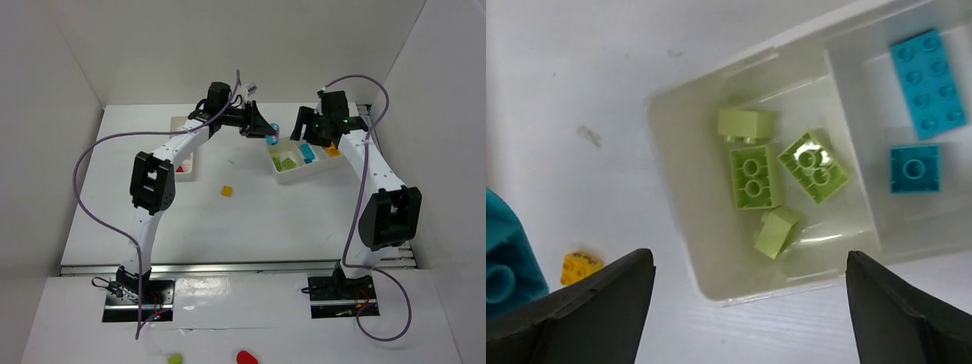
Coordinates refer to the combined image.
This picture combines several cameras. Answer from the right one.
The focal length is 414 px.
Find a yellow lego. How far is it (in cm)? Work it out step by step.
Location: (576, 267)
Edges: (561, 274), (594, 256)
Span in the image = √((594 − 561)² + (274 − 256)²) = 38 px
Physical span ≈ 3.5 cm
Depth = focal length × physical span / span in the image = 414 × 3.5 / 38 = 38.1 cm
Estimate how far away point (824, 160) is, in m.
0.30
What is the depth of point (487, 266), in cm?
13.5
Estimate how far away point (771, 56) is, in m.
0.24
